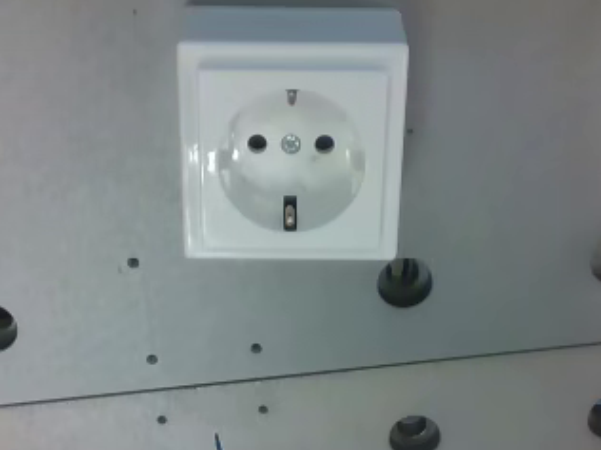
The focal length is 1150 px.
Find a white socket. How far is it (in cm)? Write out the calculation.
Location: (291, 93)
Endpoints: (290, 256), (293, 9)
Size in the image = √((293 − 290)² + (256 − 9)²) = 247 px
Actual size ≈ 6.9 cm
Depth = focal length × actual size ÷ size in the image = 1150 × 6.9 ÷ 247 = 32.1 cm
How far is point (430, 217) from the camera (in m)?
0.37
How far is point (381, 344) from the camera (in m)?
0.39
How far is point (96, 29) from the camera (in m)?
0.34
